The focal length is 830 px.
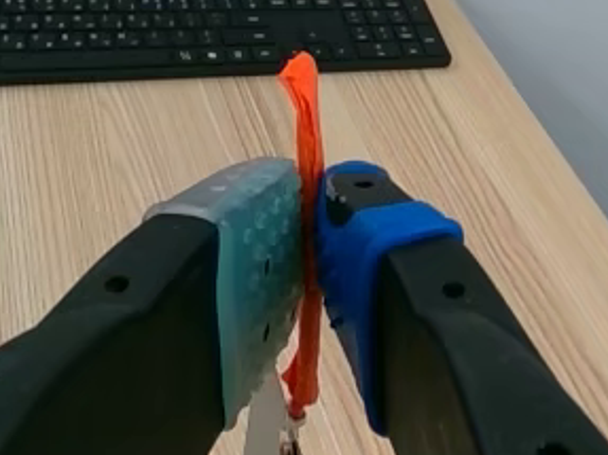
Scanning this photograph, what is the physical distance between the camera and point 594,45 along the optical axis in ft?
2.43

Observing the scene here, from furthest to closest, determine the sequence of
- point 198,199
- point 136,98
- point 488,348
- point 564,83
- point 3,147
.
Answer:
1. point 564,83
2. point 136,98
3. point 3,147
4. point 198,199
5. point 488,348

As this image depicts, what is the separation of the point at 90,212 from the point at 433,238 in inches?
17.26

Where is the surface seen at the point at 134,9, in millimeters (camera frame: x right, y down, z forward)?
(-125, -163, 625)

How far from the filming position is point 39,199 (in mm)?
516

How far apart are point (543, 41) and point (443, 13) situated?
0.11 metres

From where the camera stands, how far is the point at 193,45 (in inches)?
24.15

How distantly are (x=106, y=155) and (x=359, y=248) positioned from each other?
0.47m

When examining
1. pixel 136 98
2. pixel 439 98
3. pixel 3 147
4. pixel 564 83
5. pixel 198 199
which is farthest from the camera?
pixel 564 83

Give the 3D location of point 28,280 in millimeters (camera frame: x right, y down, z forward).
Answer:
(-151, 29, 479)

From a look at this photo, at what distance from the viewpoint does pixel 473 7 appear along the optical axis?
2.537 ft

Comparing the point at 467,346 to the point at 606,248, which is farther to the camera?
the point at 606,248

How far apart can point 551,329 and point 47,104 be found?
361mm

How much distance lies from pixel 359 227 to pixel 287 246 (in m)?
0.02

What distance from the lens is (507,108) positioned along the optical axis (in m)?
0.65

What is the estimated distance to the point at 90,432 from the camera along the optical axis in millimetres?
79

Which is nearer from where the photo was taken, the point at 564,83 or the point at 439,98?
the point at 439,98

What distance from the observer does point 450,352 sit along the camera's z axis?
0.08 metres

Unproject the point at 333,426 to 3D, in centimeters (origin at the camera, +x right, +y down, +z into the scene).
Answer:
(1.7, 10.5, 44.8)

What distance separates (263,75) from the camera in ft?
2.04

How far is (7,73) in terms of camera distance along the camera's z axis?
0.57 metres

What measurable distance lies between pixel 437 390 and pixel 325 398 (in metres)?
0.39
